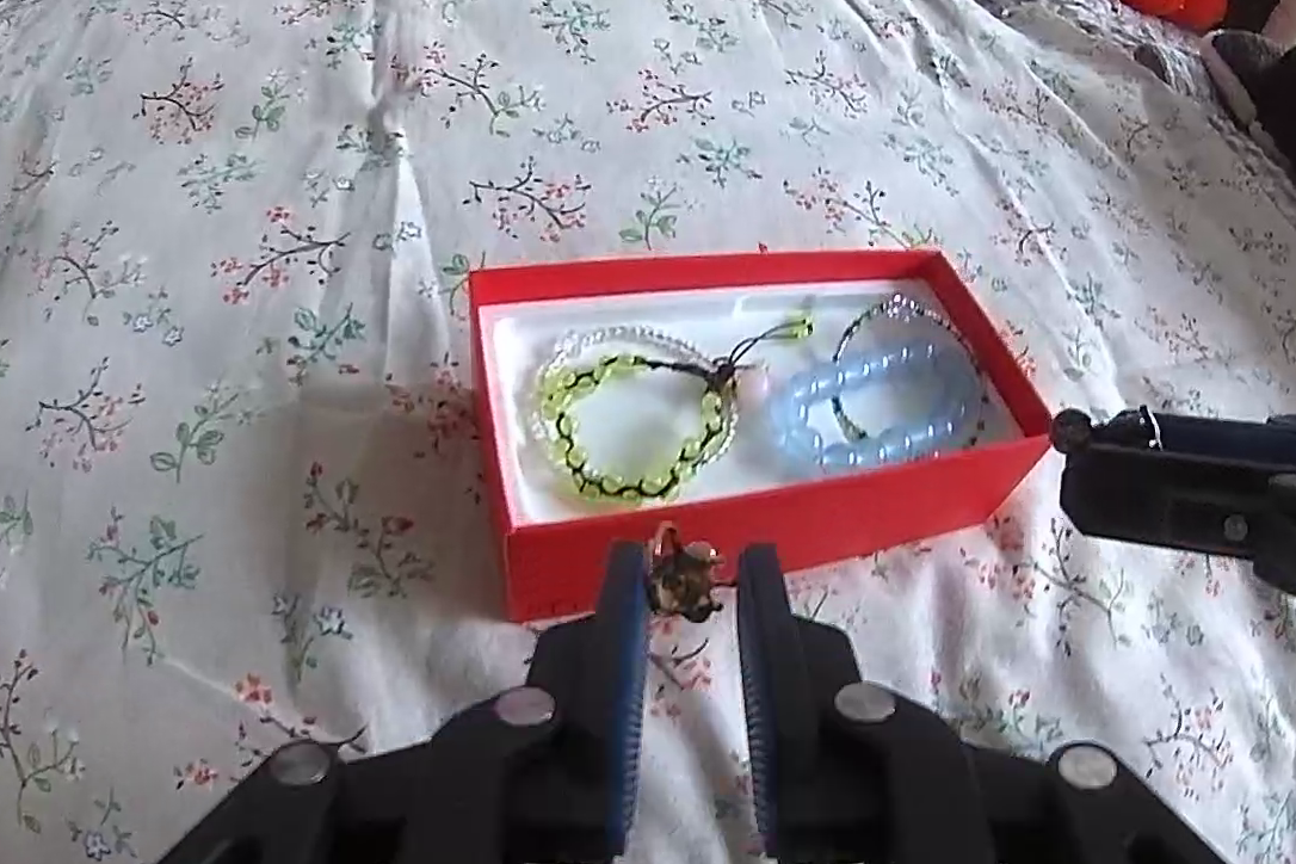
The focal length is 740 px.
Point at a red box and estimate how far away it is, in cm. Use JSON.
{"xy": [869, 511], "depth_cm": 21.1}
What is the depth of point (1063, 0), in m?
0.59
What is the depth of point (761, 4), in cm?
43.4
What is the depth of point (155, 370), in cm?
22.3
